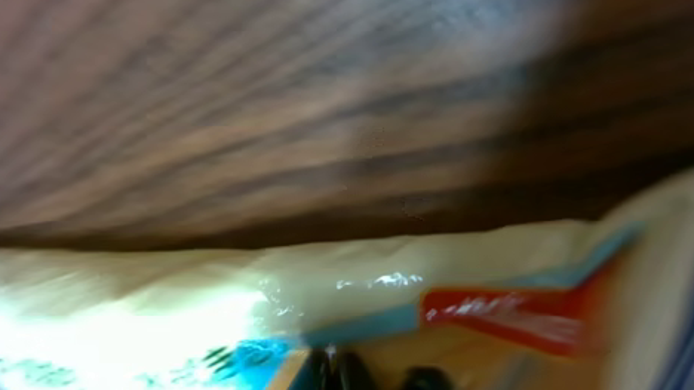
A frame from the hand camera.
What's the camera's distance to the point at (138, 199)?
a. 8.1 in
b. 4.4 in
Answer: b
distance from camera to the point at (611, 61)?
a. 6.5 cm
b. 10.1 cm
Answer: a
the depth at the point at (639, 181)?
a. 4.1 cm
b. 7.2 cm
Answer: b
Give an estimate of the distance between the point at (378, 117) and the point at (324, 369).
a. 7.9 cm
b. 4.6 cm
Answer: b
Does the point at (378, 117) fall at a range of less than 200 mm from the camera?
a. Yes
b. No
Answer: a
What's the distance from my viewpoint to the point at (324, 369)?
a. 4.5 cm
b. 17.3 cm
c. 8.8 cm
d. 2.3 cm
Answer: c
